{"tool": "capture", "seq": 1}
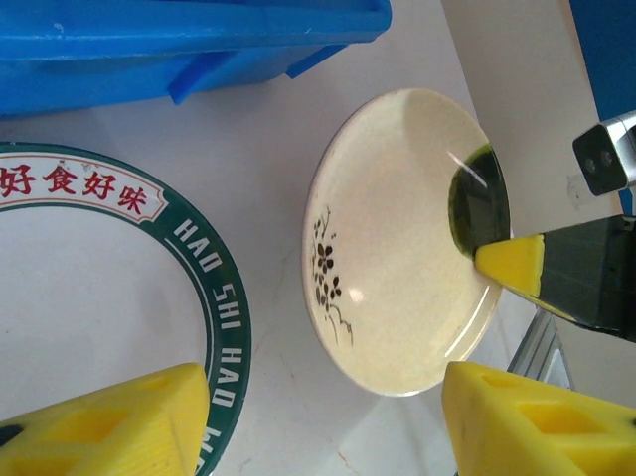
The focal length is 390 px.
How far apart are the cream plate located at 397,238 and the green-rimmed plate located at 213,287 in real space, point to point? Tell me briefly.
Looks like 10.4 centimeters.
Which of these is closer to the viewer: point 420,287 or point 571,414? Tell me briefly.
It's point 571,414.
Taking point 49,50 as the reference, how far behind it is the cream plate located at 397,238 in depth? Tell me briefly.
The gap is 11.0 centimeters.
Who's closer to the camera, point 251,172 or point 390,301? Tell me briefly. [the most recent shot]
It looks like point 390,301 is nearer.
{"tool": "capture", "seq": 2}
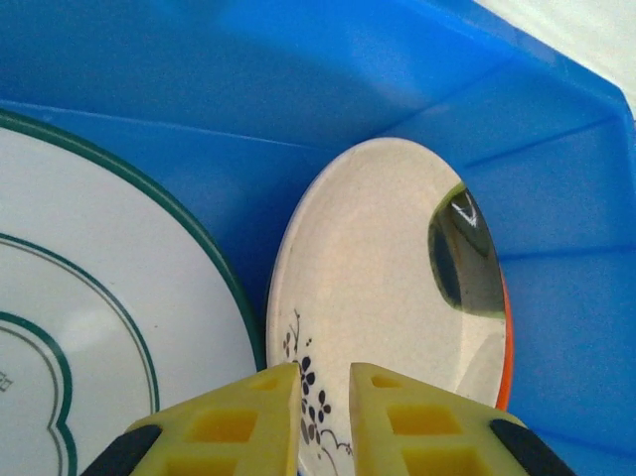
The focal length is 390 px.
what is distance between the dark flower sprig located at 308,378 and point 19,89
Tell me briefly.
Straight line: 13.0 centimeters.
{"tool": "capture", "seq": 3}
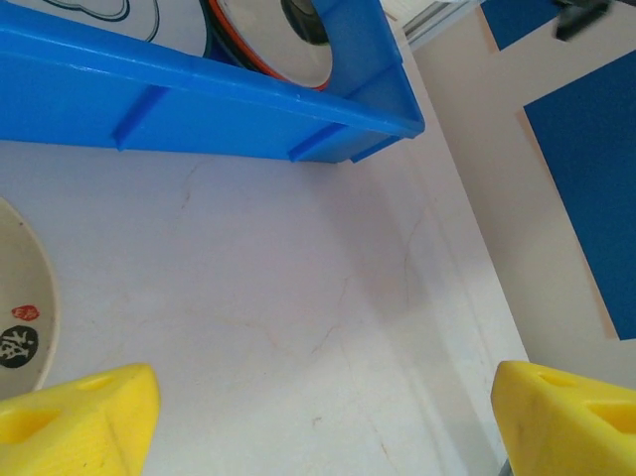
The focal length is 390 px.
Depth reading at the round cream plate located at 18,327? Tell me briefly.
Its depth is about 16.9 centimeters.
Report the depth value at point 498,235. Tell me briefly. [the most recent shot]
Point 498,235 sits about 70.6 centimeters away.
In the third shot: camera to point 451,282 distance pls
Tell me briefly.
I'd say 52.2 centimeters.
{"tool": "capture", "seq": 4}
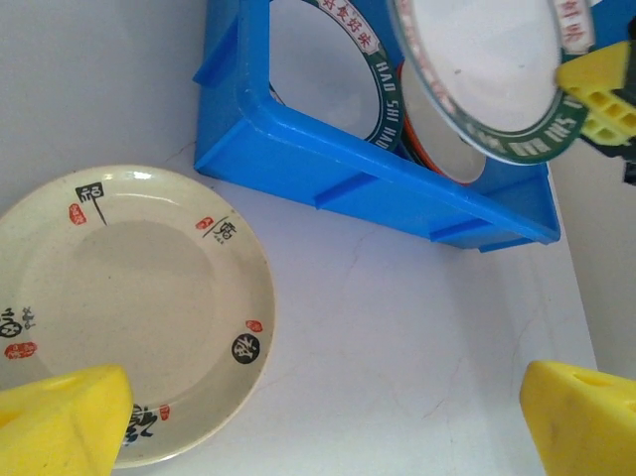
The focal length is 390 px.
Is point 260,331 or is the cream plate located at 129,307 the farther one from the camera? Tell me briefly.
The farther one is point 260,331.
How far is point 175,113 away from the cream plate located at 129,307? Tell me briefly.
Approximately 12.9 centimeters.
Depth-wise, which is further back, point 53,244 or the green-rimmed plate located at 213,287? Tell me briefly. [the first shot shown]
The green-rimmed plate located at 213,287.
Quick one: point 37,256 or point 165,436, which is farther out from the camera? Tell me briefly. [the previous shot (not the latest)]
My answer is point 165,436.
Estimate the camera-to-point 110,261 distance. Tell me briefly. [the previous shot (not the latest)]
The depth is 21.5 centimeters.
